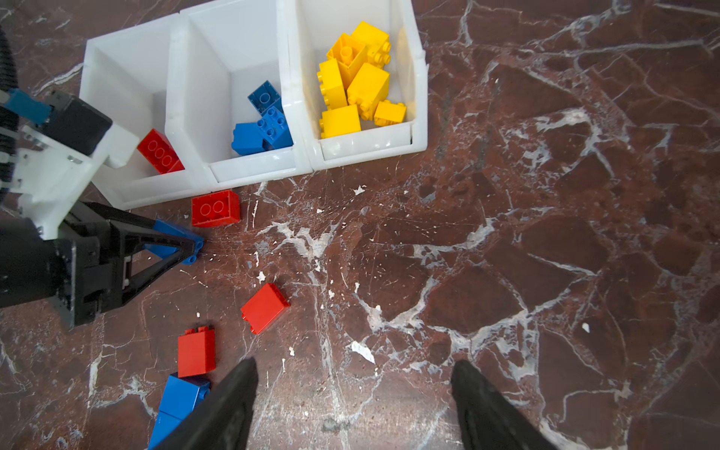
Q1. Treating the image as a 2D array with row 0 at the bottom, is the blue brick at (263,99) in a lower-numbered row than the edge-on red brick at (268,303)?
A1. No.

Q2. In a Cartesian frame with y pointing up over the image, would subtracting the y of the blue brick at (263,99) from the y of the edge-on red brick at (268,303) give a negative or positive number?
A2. Negative.

